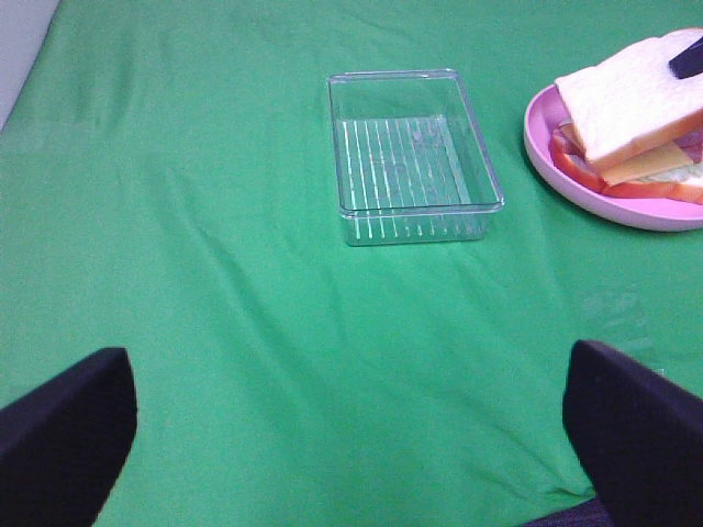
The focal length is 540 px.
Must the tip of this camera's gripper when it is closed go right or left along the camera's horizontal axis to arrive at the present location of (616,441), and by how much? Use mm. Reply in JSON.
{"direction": "right", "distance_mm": 50}

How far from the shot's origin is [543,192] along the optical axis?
51.1 cm

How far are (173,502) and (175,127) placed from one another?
362 millimetres

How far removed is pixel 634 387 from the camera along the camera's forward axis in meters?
0.10

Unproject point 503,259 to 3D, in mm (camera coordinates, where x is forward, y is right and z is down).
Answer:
(458, 130, 17)

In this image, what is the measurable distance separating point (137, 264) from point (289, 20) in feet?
1.33

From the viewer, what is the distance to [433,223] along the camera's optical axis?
451 millimetres

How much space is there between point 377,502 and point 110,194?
348 millimetres

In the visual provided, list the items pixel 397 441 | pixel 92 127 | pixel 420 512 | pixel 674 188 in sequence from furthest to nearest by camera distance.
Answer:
1. pixel 92 127
2. pixel 674 188
3. pixel 397 441
4. pixel 420 512

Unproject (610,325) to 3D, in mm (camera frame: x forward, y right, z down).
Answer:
(420, 200, 66)

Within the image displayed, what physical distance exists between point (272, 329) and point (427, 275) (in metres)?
0.13

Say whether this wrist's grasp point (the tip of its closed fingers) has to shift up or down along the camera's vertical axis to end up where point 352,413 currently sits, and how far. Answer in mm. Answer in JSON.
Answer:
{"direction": "down", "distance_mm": 87}

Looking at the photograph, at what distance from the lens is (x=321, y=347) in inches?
15.79

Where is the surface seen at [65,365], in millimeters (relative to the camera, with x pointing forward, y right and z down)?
(389, -202, 89)

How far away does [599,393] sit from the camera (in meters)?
0.11

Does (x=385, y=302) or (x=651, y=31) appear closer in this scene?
(x=385, y=302)

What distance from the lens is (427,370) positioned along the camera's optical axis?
39.1 centimetres

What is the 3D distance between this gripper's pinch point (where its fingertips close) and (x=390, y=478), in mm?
254

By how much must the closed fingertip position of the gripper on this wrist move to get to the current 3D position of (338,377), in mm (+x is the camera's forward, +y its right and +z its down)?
(266, -7, 66)

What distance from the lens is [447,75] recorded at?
21.60 inches

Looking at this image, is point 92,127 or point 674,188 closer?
point 674,188

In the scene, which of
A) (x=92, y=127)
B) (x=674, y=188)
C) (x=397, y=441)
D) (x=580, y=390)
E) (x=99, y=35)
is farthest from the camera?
(x=99, y=35)

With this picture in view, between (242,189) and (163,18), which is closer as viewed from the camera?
(242,189)

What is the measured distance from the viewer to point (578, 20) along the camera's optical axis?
2.350 ft

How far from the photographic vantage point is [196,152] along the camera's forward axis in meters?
0.54

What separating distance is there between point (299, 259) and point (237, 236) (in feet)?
0.20
